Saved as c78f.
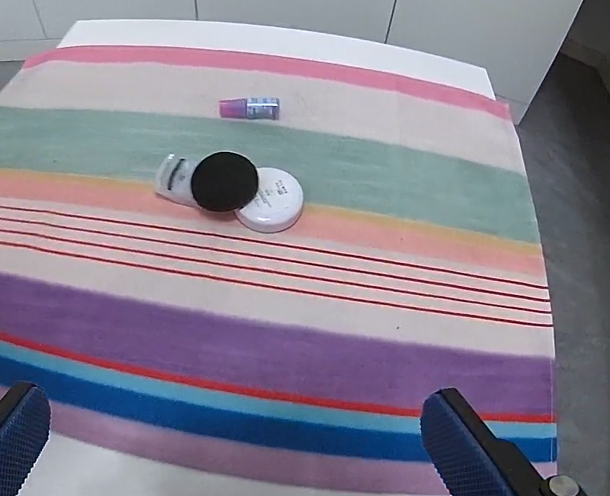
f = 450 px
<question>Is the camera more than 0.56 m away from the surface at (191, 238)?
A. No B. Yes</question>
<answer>A</answer>
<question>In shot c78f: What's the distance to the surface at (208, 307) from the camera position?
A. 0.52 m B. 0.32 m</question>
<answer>B</answer>
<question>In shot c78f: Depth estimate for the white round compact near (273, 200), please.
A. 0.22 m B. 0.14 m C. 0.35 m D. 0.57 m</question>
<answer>C</answer>
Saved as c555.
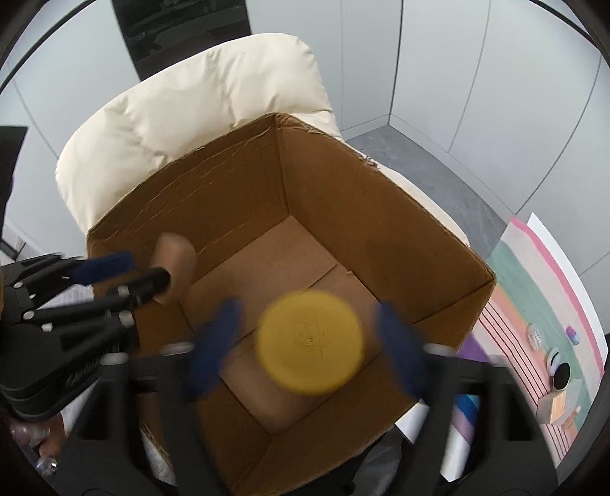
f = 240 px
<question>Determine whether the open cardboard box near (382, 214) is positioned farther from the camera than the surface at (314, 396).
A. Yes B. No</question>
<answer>B</answer>
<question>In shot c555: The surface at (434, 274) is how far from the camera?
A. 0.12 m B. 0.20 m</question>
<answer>B</answer>
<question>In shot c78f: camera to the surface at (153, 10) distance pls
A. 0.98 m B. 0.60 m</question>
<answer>A</answer>
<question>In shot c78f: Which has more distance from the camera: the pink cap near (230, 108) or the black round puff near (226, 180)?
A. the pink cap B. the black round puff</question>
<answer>A</answer>
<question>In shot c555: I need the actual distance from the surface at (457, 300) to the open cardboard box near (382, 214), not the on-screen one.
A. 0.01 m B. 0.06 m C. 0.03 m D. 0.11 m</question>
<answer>D</answer>
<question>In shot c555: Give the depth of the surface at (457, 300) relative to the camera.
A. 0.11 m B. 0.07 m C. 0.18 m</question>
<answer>C</answer>
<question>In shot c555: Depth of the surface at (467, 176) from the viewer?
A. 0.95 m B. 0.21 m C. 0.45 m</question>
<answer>A</answer>
